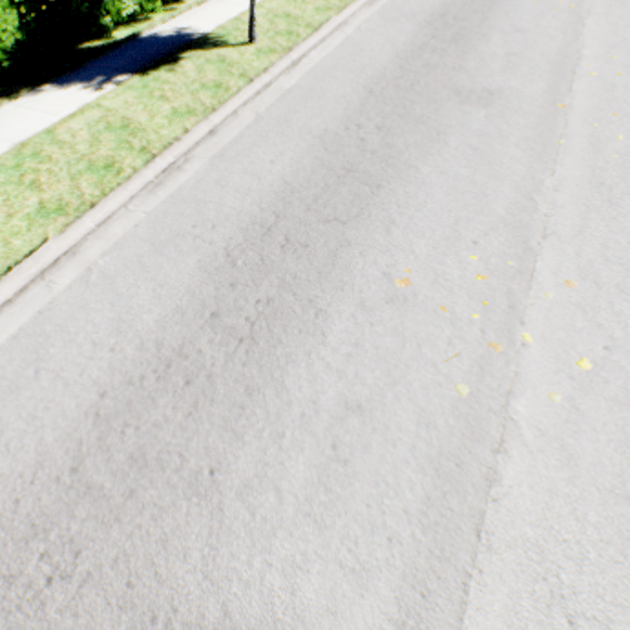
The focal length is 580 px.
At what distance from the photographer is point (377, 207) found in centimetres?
655

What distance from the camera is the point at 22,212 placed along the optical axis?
6165 mm

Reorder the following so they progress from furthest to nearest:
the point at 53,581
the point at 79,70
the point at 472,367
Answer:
the point at 79,70 > the point at 472,367 > the point at 53,581

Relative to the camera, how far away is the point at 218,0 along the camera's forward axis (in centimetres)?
1188

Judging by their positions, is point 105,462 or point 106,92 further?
point 106,92

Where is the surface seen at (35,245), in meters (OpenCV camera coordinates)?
(-2.89, -0.73, 5.77)

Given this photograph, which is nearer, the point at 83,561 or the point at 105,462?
the point at 83,561

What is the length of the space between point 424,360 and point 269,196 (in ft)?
9.12

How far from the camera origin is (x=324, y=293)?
5.56 meters

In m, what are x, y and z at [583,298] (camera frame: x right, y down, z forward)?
(2.42, -0.21, 5.61)

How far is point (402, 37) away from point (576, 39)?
10.2 ft

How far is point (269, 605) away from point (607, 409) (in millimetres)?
2830

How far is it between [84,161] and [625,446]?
20.6 feet

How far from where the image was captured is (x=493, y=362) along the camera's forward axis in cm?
505

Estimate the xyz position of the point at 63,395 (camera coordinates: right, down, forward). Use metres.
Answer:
(-2.01, 0.61, 4.67)

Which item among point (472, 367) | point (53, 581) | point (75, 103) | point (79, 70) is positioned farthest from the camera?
point (79, 70)

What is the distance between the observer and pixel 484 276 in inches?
227

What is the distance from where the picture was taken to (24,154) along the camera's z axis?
706 cm

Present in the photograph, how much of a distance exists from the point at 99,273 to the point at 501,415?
383 cm

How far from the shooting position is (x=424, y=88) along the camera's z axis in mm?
8835

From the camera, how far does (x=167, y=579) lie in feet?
12.4

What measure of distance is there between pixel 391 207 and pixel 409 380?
7.86ft

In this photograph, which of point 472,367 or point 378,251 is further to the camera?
point 378,251
